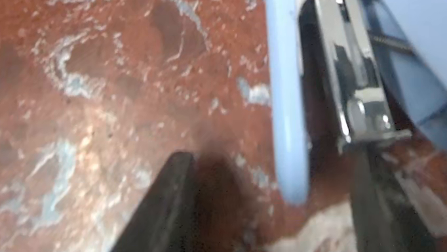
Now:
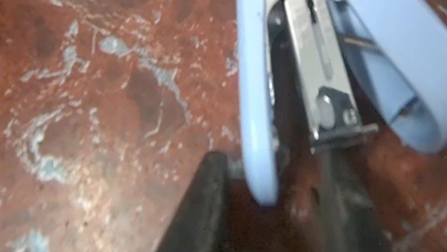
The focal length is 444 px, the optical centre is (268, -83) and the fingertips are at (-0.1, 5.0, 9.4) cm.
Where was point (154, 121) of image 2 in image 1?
[175, 48]
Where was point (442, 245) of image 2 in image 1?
[444, 171]
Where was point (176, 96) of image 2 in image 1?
[197, 26]
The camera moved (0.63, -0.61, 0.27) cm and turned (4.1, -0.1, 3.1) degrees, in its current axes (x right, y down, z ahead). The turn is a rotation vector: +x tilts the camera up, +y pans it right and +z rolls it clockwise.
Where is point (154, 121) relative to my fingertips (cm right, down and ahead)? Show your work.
Same point in image 1: (175, 48)
Lens distortion: small, but non-square pixels can throw off triangulation
Estimated depth: about 10.8 cm
Right of the camera: about -2.8 cm
Down from the camera: about 4.6 cm
Offset = (right, down, depth) - fingertips = (-2.8, 4.6, 10.8) - (-0.1, 5.0, 9.4) = (-2.7, -0.4, 1.4) cm
Would the fingertips close on that exact spot? maybe
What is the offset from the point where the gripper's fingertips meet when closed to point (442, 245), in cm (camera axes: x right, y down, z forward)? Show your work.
Same point in image 1: (444, 171)
Lens distortion: small
Without the rotation = (444, 171) rotated by (-4.1, 0.1, -3.1) degrees = (468, 205)
Disparity in y = 205 - 245 = -40 px
Pixels from centre = 205 - (-83) = 288 px
Depth = (focal length * move down - pixels from centre * move ahead) / disparity = (444 * (-0.61) - 288 * 0.27) / (-40) = (-270.84 - 77.76) / (-40) = -348.6 / (-40) = 8.7 cm
Right of the camera: about 3.4 cm
Down from the camera: about 6.0 cm
Offset = (right, down, depth) - fingertips = (3.4, 6.0, 8.7) - (-0.1, 5.0, 9.4) = (3.5, 1.0, -0.7) cm
Would the fingertips close on that exact spot? maybe
